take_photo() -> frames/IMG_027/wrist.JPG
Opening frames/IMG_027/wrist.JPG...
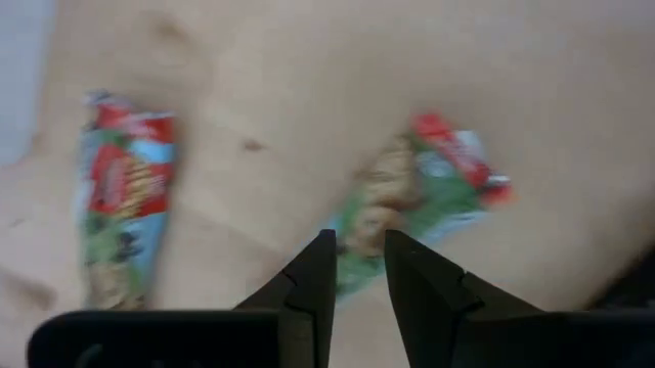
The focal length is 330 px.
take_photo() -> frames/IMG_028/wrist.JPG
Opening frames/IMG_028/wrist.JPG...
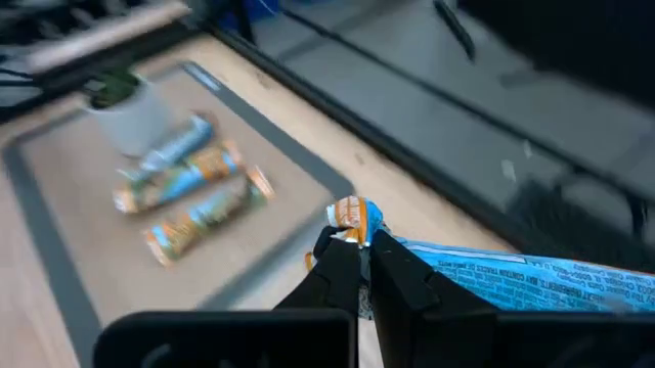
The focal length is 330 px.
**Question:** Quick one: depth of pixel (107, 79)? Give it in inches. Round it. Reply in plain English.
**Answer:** The camera sees pixel (107, 79) at a depth of 15 in.

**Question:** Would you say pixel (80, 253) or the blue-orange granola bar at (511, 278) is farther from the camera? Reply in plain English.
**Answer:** Comparing how far pixel (80, 253) and the blue-orange granola bar at (511, 278) are from the camera, the farther is pixel (80, 253).

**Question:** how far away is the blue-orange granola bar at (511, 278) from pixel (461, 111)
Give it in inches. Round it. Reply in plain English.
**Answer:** As the crow flies, pixel (461, 111) to the blue-orange granola bar at (511, 278) is 68 in.

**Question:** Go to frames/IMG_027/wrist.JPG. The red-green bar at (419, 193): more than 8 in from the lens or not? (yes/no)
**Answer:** No

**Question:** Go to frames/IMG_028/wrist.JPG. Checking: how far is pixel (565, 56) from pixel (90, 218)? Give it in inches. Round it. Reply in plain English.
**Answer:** A straight line from pixel (565, 56) to pixel (90, 218) would be 74 in long.

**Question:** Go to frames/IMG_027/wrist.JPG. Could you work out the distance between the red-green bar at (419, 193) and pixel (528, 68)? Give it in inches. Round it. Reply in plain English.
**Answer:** Going straight from the red-green bar at (419, 193) to pixel (528, 68) covers 3 in.

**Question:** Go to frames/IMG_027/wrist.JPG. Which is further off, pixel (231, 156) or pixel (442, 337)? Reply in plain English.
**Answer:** Looking at pixel (231, 156) and pixel (442, 337), the one further back is pixel (231, 156).

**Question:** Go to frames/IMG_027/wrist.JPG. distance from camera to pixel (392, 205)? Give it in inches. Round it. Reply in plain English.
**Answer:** The distance from the camera to pixel (392, 205) is 5 in.

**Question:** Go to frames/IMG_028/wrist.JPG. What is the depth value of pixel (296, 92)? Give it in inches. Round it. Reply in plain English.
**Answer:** The estimated depth of pixel (296, 92) from the camera is 19 in.

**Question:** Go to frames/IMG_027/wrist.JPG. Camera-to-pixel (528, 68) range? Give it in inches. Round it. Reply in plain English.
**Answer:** Pixel (528, 68) sits 5 in from the camera.

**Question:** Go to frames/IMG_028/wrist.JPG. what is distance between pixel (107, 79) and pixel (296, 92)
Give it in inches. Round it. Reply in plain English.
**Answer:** The real-world distance between pixel (107, 79) and pixel (296, 92) is approximately 9 in.

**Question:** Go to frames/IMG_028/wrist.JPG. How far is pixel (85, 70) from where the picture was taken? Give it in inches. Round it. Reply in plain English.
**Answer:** The distance between the lens and pixel (85, 70) is 21 in.

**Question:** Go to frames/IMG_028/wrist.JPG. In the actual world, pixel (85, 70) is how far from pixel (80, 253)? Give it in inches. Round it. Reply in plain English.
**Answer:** Straight-line distance, pixel (85, 70) to pixel (80, 253): 13 in.

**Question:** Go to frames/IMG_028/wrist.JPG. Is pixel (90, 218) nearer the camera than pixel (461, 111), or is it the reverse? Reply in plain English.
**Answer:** Of pixel (90, 218) and pixel (461, 111), the one in front from the camera's view is pixel (90, 218).

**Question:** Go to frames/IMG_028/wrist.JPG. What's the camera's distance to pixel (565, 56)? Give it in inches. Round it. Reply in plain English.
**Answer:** From where the picture was taken, pixel (565, 56) is about 59 in away.

